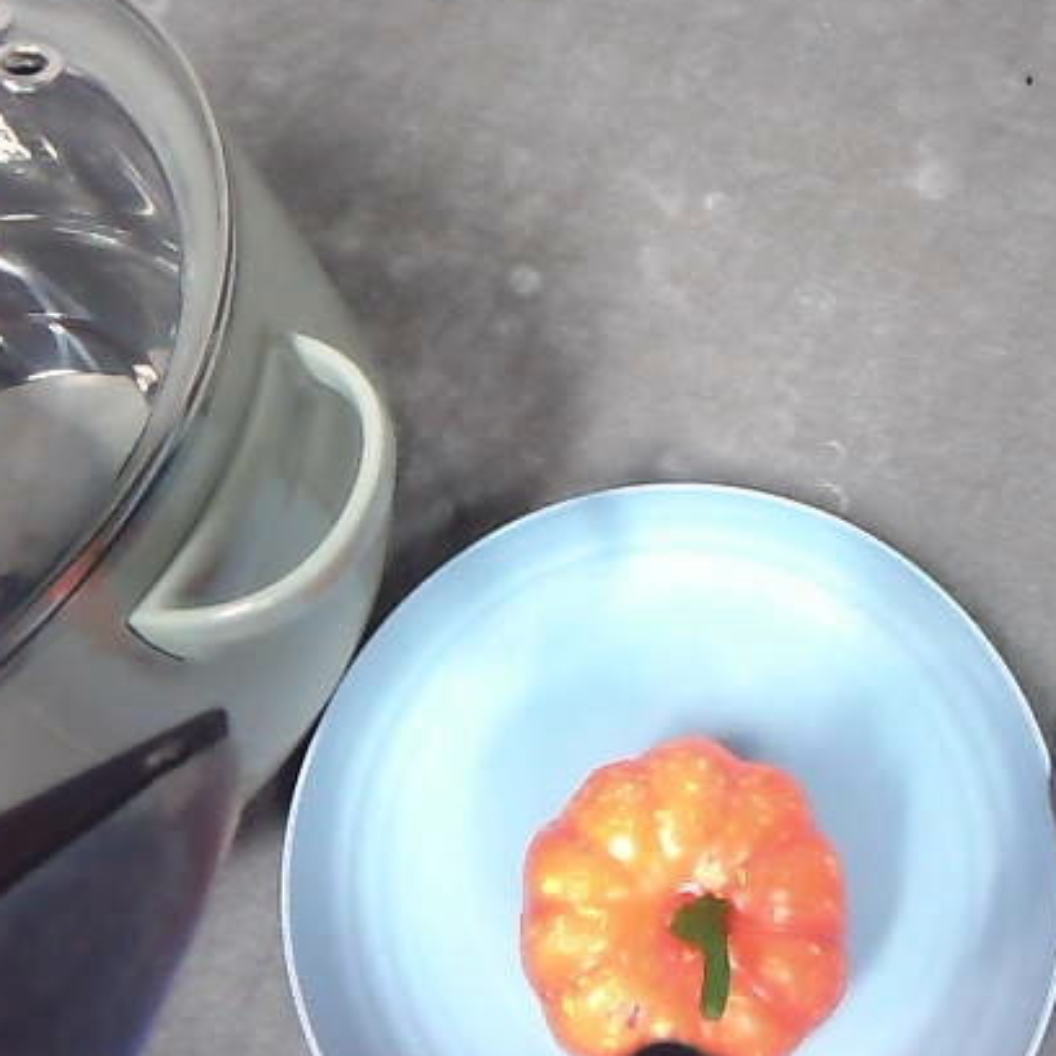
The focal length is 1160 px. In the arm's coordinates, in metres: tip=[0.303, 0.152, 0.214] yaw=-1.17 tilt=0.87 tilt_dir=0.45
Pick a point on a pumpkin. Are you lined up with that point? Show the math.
Pumpkin: pixel (684, 896)
Going straight down, the gripper lands at: (681, 936)
Error right in the picture ≈ 0.000 m
Error up in the picture ≈ 0.009 m
Picture right, in the arm's axes = (cos(yaw), sin(yaw)) = (cos(-1.17), sin(-1.17)) = (0.390, -0.921)
Picture up, in the arm's axes = (-sin(yaw), cos(yaw)) = (0.921, 0.390)
Move = error right · picture right + error up · picture up = 0.000 · (0.390, -0.921) + 0.009 · (0.921, 0.390) = (0.008, 0.004) m
Target = tip + move = (0.303, 0.152) + (0.008, 0.004) = (0.311, 0.156) m
Distance to move = √(0.008² + 0.004²) = 0.009 m
Lined up (within 0.02 m)? 0.009 < 0.02, so yes
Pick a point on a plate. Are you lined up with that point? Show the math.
Plate: pixel (656, 596)
Going straight down, the gripper lands at: (681, 936)
Error right in the picture ≈ -0.009 m
Error up in the picture ≈ 0.105 m
Picture right, in the arm's axes = (cos(yaw), sin(yaw)) = (cos(-1.17), sin(-1.17)) = (0.390, -0.921)
Picture up, in the arm's axes = (-sin(yaw), cos(yaw)) = (0.921, 0.390)
Move = error right · picture right + error up · picture up = -0.009 · (0.390, -0.921) + 0.105 · (0.921, 0.390) = (0.093, 0.049) m
Target = tip + move = (0.303, 0.152) + (0.093, 0.049) = (0.396, 0.201) m
Distance to move = √(0.093² + 0.049²) = 0.105 m
Lined up (within 0.02 m)? 0.105 ≥ 0.02, so no
